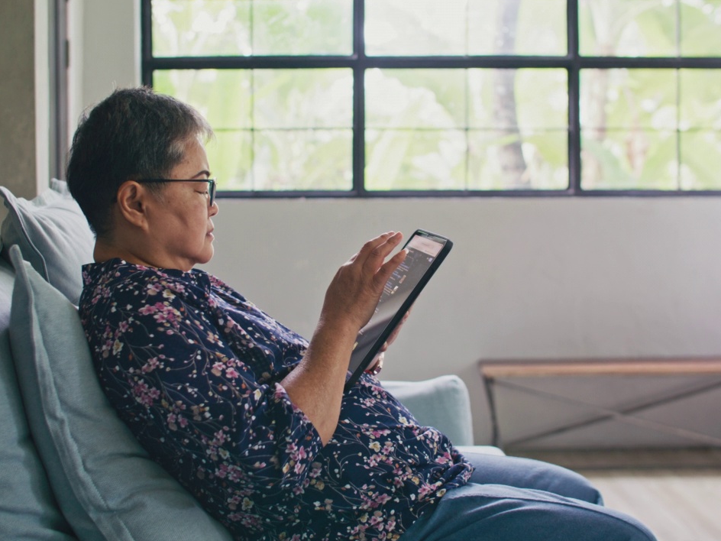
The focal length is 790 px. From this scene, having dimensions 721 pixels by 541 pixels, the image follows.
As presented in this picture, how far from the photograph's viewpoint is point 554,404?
3389 mm

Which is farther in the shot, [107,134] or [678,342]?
[678,342]

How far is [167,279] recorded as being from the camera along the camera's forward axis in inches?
44.0

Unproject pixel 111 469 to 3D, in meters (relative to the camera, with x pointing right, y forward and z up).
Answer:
(-0.32, 1.02, -0.26)

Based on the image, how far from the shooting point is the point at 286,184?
342cm

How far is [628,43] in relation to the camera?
3411 mm

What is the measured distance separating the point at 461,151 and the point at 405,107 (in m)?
0.31

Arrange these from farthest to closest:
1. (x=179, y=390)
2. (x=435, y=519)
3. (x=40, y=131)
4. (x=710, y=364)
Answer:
(x=710, y=364), (x=40, y=131), (x=435, y=519), (x=179, y=390)

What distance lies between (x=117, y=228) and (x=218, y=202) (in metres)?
2.08

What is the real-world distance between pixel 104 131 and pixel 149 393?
426 millimetres

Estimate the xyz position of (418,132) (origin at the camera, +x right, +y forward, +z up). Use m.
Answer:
(0.25, 3.42, 0.60)

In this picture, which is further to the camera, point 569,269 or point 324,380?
point 569,269

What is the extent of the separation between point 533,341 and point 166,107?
2.44 meters

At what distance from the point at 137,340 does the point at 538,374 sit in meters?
2.29

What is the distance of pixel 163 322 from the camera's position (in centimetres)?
103

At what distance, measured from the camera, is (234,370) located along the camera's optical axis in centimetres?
104

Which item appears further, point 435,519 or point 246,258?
point 246,258

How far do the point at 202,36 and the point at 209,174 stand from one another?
2298 mm

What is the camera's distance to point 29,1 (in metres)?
2.52

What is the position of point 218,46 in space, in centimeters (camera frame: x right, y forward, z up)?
(-61, 338, 96)

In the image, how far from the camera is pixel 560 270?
3349 millimetres

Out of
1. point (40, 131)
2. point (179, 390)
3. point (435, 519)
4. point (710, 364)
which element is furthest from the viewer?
point (710, 364)

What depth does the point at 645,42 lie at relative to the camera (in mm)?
3419
